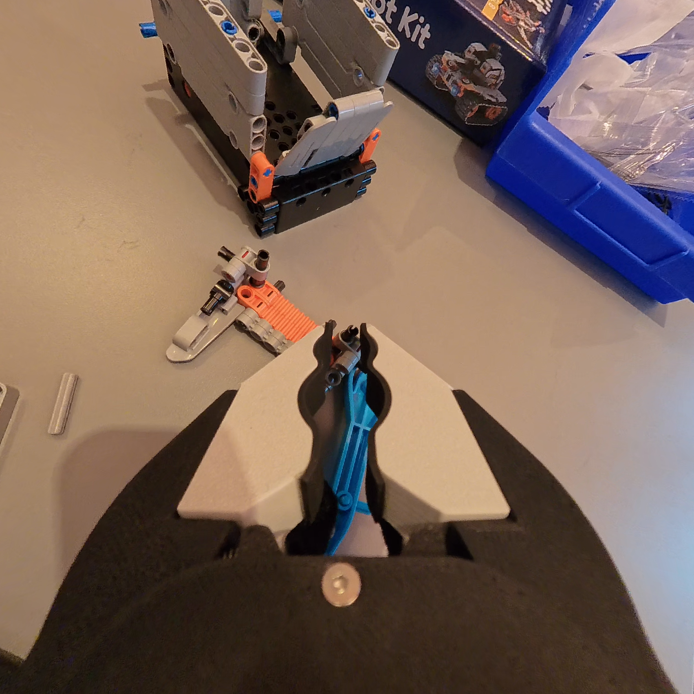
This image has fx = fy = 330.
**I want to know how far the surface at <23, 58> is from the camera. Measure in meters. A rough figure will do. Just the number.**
0.16

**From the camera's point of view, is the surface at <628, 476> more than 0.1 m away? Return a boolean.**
True

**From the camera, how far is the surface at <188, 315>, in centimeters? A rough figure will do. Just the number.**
15

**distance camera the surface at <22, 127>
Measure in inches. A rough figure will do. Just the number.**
6

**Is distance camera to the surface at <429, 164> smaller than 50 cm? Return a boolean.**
True

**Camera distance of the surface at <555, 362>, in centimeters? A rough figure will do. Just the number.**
22

